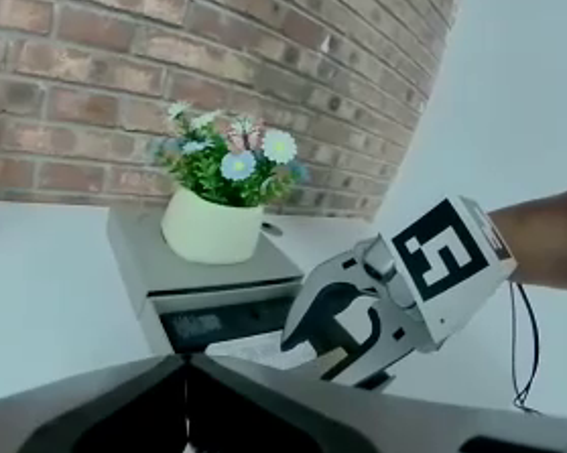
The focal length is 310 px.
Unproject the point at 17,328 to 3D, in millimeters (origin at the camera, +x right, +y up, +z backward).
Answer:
(-243, -104, -211)

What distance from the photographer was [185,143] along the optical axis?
1.075 feet

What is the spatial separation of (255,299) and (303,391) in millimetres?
314

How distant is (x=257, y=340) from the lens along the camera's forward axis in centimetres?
33.6

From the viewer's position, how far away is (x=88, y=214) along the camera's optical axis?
427 millimetres

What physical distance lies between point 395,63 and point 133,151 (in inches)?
27.92

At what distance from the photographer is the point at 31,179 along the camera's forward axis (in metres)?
0.360

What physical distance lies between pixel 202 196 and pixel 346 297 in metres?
0.188

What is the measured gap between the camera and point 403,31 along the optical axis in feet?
2.438

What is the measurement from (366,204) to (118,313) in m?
0.885

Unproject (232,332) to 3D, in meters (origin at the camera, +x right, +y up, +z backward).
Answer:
(-0.051, -0.115, -0.324)

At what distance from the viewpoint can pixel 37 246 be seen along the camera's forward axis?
31.1 centimetres

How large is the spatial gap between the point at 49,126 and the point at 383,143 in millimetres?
861

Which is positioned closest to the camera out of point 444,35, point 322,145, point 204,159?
point 204,159

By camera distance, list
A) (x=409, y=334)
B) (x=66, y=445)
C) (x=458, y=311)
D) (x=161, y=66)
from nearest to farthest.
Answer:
1. (x=66, y=445)
2. (x=458, y=311)
3. (x=409, y=334)
4. (x=161, y=66)

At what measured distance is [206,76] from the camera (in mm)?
472

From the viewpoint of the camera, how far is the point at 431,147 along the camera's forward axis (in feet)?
3.237

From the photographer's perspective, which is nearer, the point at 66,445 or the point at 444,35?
the point at 66,445

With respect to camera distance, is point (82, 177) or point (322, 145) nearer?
point (82, 177)

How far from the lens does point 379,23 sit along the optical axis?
0.671 m

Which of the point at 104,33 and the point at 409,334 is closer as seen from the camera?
the point at 409,334

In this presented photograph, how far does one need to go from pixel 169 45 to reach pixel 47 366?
18.12 inches

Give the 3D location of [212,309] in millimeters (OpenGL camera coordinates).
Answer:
(-78, -96, -340)
